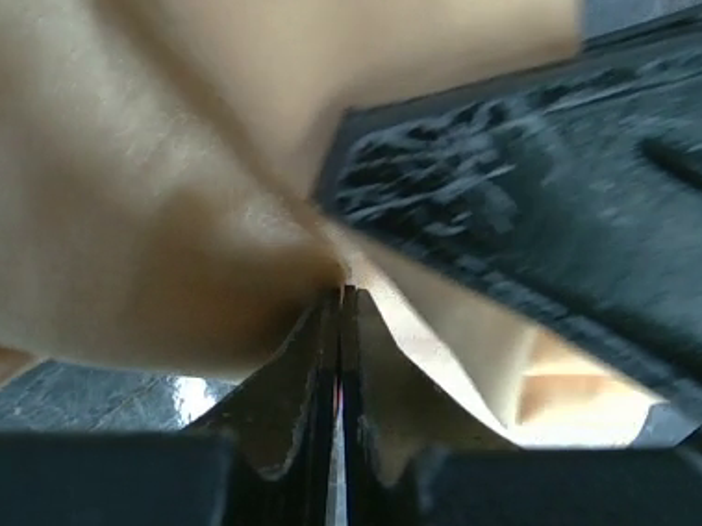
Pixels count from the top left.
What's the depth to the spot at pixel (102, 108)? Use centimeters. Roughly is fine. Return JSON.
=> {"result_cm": 11}
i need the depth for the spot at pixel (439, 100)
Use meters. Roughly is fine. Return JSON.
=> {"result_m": 0.08}
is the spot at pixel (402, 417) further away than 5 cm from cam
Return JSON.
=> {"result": true}
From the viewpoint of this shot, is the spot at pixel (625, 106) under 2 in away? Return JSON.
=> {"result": false}
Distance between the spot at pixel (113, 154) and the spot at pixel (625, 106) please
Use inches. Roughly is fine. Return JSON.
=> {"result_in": 3}
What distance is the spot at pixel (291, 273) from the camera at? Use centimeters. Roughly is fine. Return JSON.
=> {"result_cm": 14}
